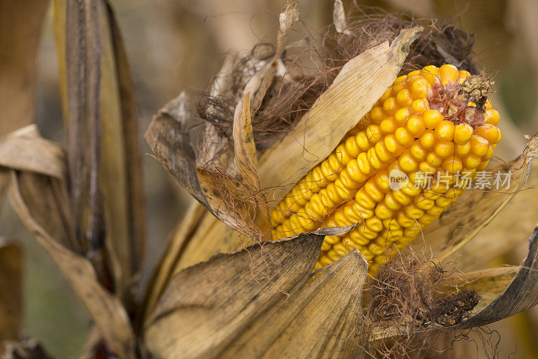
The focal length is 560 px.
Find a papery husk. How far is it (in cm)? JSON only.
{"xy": [182, 152], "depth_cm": 26.2}
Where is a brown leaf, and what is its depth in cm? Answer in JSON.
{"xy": [333, 116], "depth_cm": 26.3}
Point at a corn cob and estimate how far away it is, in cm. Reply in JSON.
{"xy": [388, 147], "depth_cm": 24.7}
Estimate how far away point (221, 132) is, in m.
0.308
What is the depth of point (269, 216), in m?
0.285
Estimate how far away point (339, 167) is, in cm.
26.4
